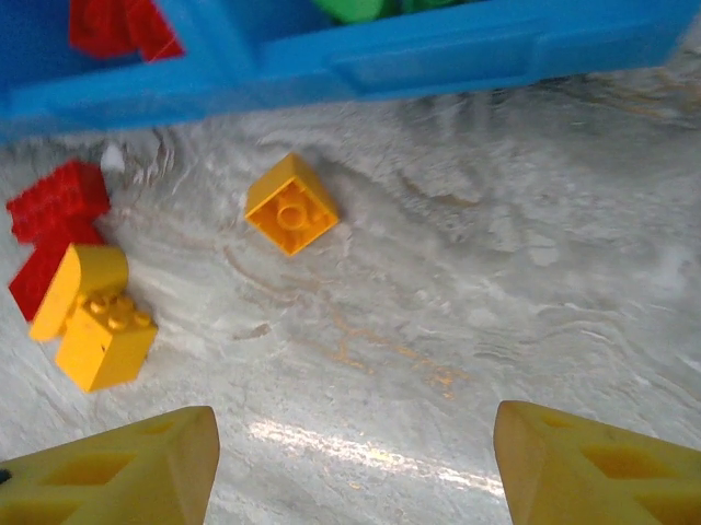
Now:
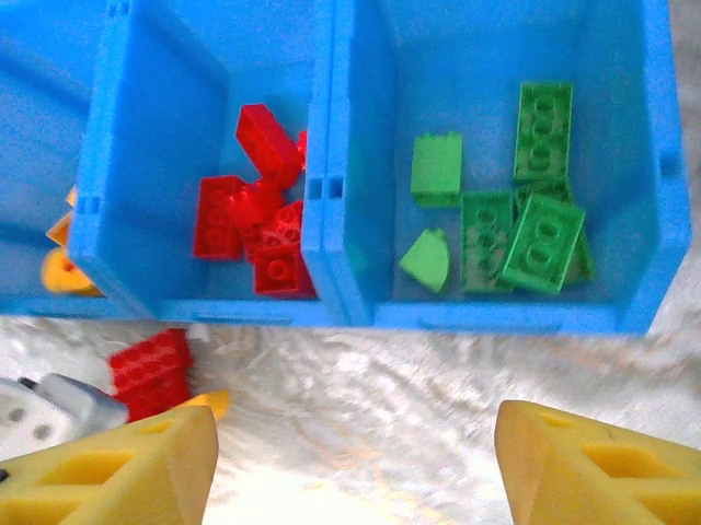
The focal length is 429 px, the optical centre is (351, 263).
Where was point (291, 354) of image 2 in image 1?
[220, 168]
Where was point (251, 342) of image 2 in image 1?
[172, 161]
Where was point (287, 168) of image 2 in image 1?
out of view
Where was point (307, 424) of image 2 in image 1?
[243, 255]
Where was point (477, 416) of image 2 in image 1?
[466, 213]
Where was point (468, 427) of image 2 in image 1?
[455, 229]
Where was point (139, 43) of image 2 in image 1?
out of view
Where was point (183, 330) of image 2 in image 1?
[94, 159]
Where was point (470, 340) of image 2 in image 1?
[455, 107]
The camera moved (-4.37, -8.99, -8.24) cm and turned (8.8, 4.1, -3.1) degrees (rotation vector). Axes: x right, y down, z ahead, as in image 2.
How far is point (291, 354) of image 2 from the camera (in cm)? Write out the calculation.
Same point in image 1: (220, 168)
Lens distortion: small
Corrected for the turn = (220, 168) rotated by (-8.8, -4.1, 3.1) degrees = (193, 226)
Shift in y = 226 - 354 = -128 px
Pixels from centre = 226 - 263 = -37 px
Depth = (focal length · move down - pixels from centre · move ahead) / shift = (429 · (-8.99) - (-37) · (-8.24)) / (-128) = (-3856.71 - 304.88) / (-128) = -4161.59 / (-128) = 32.5 cm
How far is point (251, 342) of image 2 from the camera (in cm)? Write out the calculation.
Same point in image 1: (172, 161)
Lens distortion: small
Corrected for the turn = (172, 161) rotated by (-8.8, -4.1, 3.1) degrees = (144, 216)
Shift in y = 216 - 342 = -126 px
Pixels from centre = 216 - 263 = -47 px
Depth = (focal length · move down - pixels from centre · move ahead) / shift = (429 · (-8.99) - (-47) · (-8.24)) / (-126) = (-3856.71 - 387.28) / (-126) = -4243.99 / (-126) = 33.7 cm
